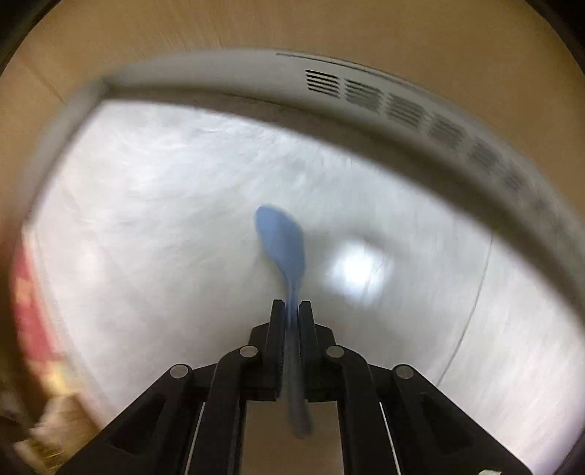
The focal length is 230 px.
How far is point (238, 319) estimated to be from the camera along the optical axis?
0.13 m

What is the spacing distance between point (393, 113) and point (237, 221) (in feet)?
0.44

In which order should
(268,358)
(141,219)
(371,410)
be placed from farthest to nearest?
(141,219) → (268,358) → (371,410)

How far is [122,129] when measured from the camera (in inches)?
9.83

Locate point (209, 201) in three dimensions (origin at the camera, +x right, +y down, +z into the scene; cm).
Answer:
(-6.4, -2.8, 16.7)

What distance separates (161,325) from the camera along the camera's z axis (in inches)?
5.40

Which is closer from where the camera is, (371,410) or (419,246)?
(371,410)

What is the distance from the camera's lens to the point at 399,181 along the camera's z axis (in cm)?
15.4

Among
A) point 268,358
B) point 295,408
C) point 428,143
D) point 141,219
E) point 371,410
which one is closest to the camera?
point 371,410

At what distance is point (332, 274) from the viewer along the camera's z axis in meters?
0.14

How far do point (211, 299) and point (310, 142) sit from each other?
14.1 centimetres

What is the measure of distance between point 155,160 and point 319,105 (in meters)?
0.17

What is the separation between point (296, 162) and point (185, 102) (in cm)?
18.6

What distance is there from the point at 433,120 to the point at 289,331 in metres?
0.15

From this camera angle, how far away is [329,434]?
101 millimetres

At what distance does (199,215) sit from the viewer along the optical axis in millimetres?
163

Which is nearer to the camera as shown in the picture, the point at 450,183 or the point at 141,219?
the point at 450,183

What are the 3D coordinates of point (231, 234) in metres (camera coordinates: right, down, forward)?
(-0.042, -0.003, 0.155)

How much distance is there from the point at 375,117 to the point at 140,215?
21.4 cm

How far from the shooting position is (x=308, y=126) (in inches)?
7.11

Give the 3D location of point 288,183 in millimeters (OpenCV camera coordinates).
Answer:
(-3, -39, 163)

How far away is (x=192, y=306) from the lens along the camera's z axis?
140 millimetres

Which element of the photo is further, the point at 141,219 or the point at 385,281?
the point at 141,219
